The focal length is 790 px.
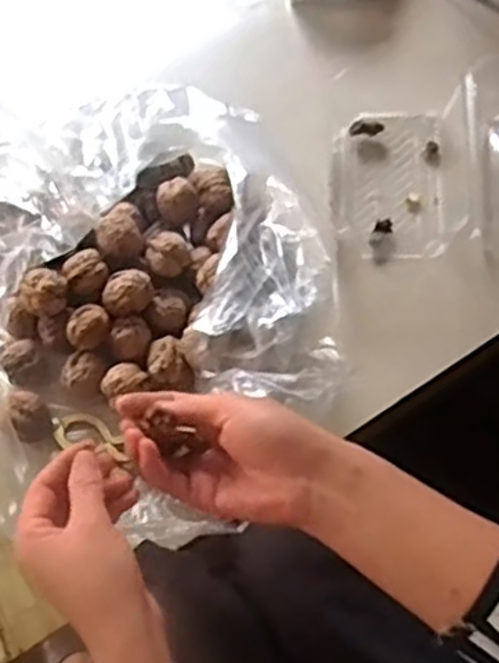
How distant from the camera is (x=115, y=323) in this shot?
2.085 ft

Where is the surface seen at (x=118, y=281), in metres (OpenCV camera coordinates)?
(-0.105, -0.038, 0.634)

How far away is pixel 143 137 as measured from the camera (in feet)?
1.810

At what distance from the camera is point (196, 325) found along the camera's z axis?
60.4 cm

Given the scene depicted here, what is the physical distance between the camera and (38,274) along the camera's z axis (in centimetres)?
62.6

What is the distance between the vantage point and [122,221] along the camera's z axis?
652 mm

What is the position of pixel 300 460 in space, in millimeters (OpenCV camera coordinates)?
(28, 74, 450)

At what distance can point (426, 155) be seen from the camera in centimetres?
75.5

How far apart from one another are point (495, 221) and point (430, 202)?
0.182 feet

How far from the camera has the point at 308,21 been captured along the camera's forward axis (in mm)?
819

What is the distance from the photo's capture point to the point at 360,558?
44.4cm

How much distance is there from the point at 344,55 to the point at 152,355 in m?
0.355

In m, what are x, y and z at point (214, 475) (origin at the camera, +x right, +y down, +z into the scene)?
(-0.021, 0.090, 0.485)

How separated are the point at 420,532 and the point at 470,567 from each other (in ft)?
0.100

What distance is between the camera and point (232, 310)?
0.603 metres

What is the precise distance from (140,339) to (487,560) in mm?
325
